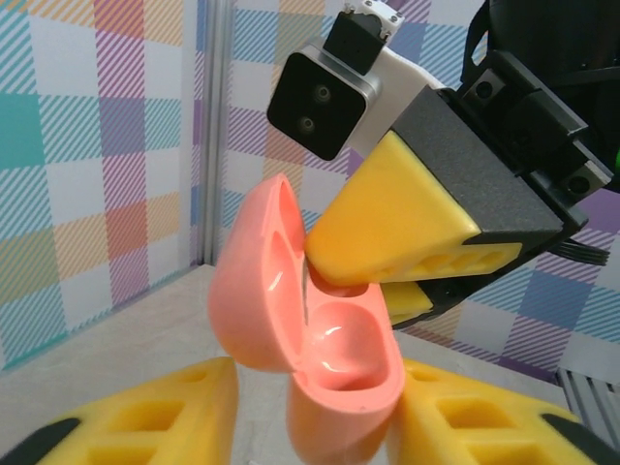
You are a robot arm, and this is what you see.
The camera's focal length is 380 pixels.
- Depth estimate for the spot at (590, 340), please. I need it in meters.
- 0.628 meters
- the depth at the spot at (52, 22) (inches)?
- 18.4 inches
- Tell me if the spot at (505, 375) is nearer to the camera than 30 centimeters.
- No
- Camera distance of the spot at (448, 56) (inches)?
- 23.6 inches
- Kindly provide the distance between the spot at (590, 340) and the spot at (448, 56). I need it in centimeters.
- 52.4 centimeters
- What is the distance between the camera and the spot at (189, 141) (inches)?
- 29.8 inches
